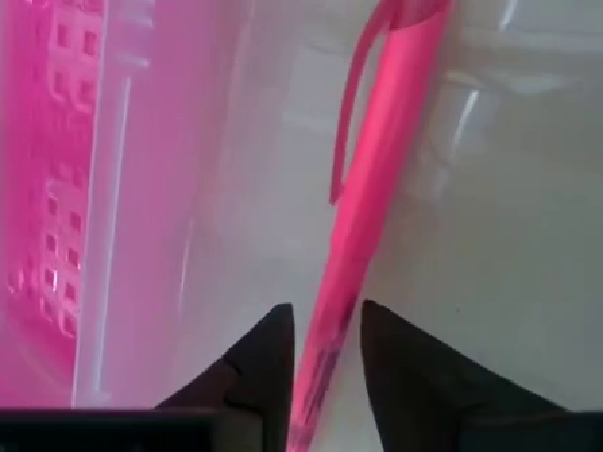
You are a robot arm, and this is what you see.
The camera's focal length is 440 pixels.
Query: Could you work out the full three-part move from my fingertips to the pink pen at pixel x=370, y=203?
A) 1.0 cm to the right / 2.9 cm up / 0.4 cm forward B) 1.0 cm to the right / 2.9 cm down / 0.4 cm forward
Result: A
